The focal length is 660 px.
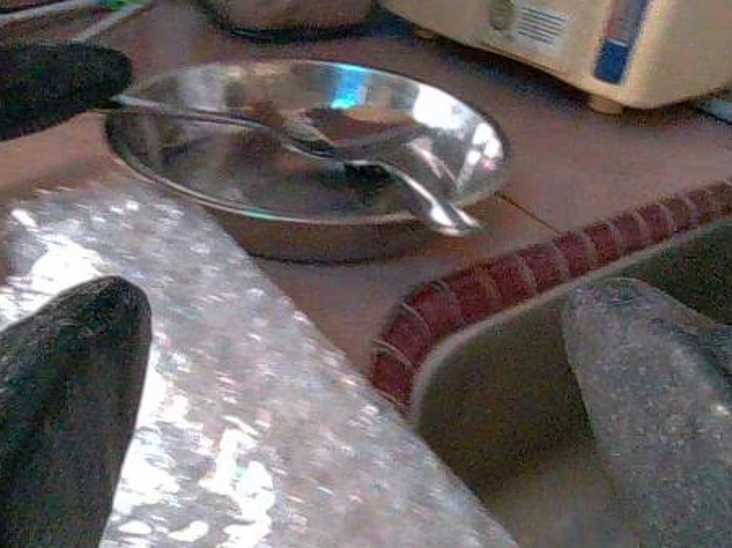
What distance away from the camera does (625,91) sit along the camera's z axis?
0.350m

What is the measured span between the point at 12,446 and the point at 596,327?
0.073m

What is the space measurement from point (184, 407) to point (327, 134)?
0.696 ft

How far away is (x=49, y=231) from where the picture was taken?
16.5 centimetres

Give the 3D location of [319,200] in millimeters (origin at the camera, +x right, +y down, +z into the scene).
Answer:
(-22, -33, 292)

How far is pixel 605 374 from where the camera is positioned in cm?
8.8

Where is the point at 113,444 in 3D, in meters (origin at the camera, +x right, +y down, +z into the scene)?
(-0.032, 0.022, 0.081)

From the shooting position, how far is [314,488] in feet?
0.359

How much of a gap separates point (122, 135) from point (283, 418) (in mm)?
176

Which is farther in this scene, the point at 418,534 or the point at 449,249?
the point at 449,249

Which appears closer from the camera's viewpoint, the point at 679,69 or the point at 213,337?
the point at 213,337

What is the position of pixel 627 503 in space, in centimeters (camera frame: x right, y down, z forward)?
(3.3, 2.9, 8.4)

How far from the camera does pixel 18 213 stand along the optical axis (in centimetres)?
16.9

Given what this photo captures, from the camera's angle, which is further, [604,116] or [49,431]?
[604,116]

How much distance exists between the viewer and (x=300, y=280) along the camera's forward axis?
0.766 ft

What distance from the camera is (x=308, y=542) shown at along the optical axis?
0.336ft

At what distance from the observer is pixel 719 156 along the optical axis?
366 millimetres

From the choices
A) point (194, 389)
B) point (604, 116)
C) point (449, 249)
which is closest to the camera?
point (194, 389)

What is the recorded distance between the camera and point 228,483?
11.0 cm

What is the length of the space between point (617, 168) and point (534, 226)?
0.085 meters

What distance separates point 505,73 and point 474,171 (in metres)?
0.185

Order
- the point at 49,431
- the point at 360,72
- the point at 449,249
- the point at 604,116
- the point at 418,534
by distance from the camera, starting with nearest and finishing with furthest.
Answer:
the point at 49,431
the point at 418,534
the point at 449,249
the point at 360,72
the point at 604,116

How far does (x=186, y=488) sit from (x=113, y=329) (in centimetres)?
4.1
